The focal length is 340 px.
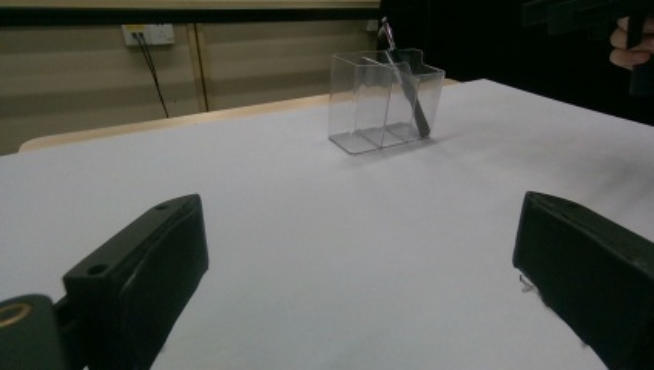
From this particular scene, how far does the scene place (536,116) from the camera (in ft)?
1.726

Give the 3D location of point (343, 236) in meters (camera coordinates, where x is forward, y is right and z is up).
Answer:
(0.264, 0.012, -0.040)

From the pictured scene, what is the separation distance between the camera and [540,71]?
3.329ft

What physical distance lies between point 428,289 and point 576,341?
0.284 feet

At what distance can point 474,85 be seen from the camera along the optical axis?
26.01 inches

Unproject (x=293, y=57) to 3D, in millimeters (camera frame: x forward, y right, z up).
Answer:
(1599, -161, 612)

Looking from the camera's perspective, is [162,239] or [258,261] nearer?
[162,239]

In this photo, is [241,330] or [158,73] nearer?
[241,330]

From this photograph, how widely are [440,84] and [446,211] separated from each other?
17.4 cm

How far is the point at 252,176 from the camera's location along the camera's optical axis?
33.3cm

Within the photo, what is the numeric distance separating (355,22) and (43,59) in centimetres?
129.3

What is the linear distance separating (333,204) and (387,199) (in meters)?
0.052

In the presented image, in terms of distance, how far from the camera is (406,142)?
1.366ft

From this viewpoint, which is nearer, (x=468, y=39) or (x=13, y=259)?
(x=13, y=259)

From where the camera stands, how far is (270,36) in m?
1.495

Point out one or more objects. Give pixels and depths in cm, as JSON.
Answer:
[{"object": "box", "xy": [384, 100], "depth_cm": 36.4}]

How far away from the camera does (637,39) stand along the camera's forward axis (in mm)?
284

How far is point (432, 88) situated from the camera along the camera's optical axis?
1.280 feet
